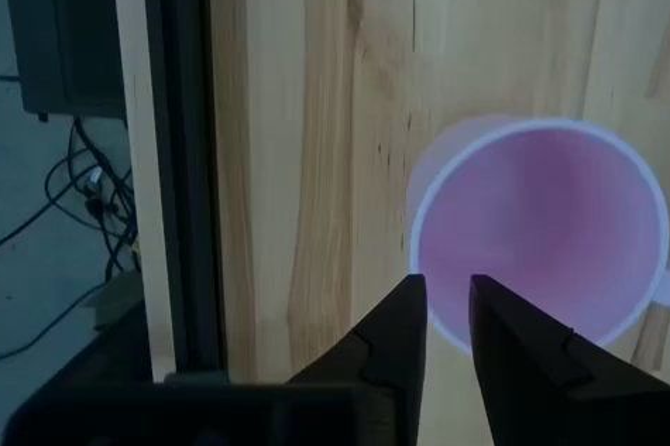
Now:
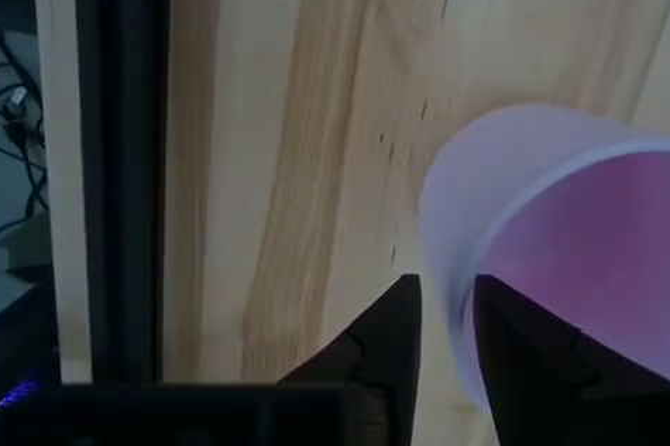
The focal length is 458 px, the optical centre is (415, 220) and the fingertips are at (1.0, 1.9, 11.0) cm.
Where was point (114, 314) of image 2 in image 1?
[190, 311]
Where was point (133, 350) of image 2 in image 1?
[204, 343]
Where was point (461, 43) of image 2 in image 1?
[431, 66]
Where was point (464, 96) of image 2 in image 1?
[440, 108]
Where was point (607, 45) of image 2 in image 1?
[550, 53]
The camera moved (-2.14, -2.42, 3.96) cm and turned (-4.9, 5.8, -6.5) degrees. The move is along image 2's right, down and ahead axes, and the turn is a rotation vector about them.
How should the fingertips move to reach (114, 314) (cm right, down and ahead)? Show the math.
In image 1: (190, 311)
Lens distortion: small
With the camera's turn undone = (190, 311) rotated by (4.9, -5.8, 6.5) degrees = (125, 245)
Shift in y = 245 − 314 = -69 px
Pixels from centre = 245 − 220 = 25 px
Depth = (focal length × move down − pixels from centre × move ahead) / shift = (458 × (-2.42) − 25 × 3.96) / (-69) = (-1108.36 − 99) / (-69) = -1207.36 / (-69) = 17.5 cm
Right of the camera = (x − centre x) × depth / focal length = (114 − 415) × 17.5 / 458 = -11.5 cm
Down from the camera = (y − centre y) × depth / focal length = (314 − 220) × 17.5 / 458 = 3.6 cm
Offset = (right, down, depth) − fingertips = (-11.5, 3.6, 17.5) − (1.0, 1.9, 11.0) = (-12.5, 1.7, 6.5) cm
Would closing now pinch that exact spot? no
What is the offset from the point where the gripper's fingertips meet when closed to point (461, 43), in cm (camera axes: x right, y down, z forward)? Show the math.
In image 1: (431, 66)
Lens distortion: small
With the camera's turn undone = (431, 66) rotated by (4.9, -5.8, 6.5) degrees = (405, 21)
Shift in x = 405 − 461 = -56 px
Pixels from centre = 405 − 415 = -10 px
Depth = (focal length × move right − pixels from centre × move ahead) / shift = (458 × (-2.14) − (-10) × 3.96) / (-56) = (-980.12 − (-39.6)) / (-56) = -940.52 / (-56) = 16.8 cm
Right of the camera = (x − centre x) × depth / focal length = (461 − 415) × 16.8 / 458 = 1.7 cm
Down from the camera = (y − centre y) × depth / focal length = (43 − 220) × 16.8 / 458 = -6.5 cm
Offset = (right, down, depth) − fingertips = (1.7, -6.5, 16.8) − (1.0, 1.9, 11.0) = (0.7, -8.4, 5.8) cm
Would closing now pinch that exact spot? no
